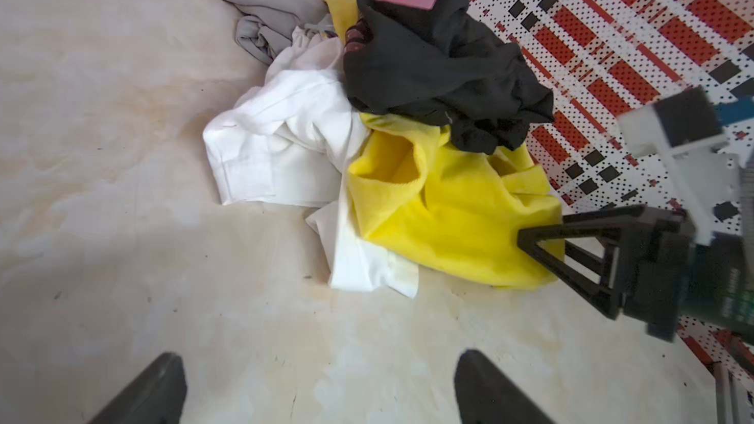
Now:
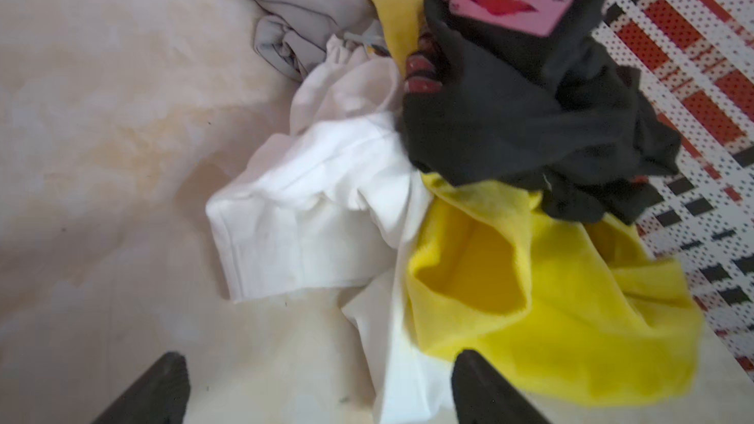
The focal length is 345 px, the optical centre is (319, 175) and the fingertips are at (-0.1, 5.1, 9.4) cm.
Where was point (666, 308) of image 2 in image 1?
[538, 197]
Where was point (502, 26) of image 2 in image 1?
[404, 5]
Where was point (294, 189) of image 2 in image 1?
[266, 114]
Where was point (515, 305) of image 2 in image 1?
[414, 177]
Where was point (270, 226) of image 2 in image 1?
[250, 149]
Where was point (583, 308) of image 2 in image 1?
[483, 206]
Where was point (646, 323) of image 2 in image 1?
[522, 204]
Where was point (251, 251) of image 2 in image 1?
[236, 167]
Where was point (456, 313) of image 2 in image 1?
[377, 189]
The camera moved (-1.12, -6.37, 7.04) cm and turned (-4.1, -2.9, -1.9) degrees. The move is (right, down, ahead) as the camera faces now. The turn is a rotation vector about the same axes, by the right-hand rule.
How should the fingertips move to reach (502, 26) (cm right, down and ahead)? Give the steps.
Same point in image 1: (404, 5)
Lens distortion: small
With the camera's turn undone = (404, 5) rotated by (4.1, 2.9, 1.9) degrees = (433, -26)
Parallax in x = 433 − 502 = -69 px
Pixels from centre = 433 − 319 = 114 px
Depth = (focal length × move right − pixels from centre × move ahead) ÷ parallax = (345 × (-1.12) − 114 × 7.04) ÷ (-69) = (-386.4 − 802.56) ÷ (-69) = -1188.96 ÷ (-69) = 17.2 cm
Right of the camera ≈ 9.1 cm
Down from the camera ≈ -6.9 cm
From the fingertips = (right, down, depth) − fingertips = (9.1, -6.9, 17.2) − (-0.1, 5.1, 9.4) = (9.2, -12.0, 7.8) cm
Would the fingertips close on that exact spot? no
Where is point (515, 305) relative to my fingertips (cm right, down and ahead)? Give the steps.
Same point in image 1: (414, 177)
Lens distortion: small
With the camera's turn undone = (414, 177) rotated by (4.1, 2.9, 1.9) degrees = (434, 156)
Parallax in y = 156 − 305 = -149 px
Pixels from centre = 156 − 175 = -19 px
Depth = (focal length × move down − pixels from centre × move ahead) ÷ parallax = (345 × (-6.37) − (-19) × 7.04) ÷ (-149) = (-2197.65 − (-133.76)) ÷ (-149) = -2063.89 ÷ (-149) = 13.9 cm
Right of the camera ≈ 7.9 cm
Down from the camera ≈ 4.9 cm
From the fingertips = (right, down, depth) − fingertips = (7.9, 4.9, 13.9) − (-0.1, 5.1, 9.4) = (8.0, -0.2, 4.5) cm
Would the fingertips close on that exact spot? no
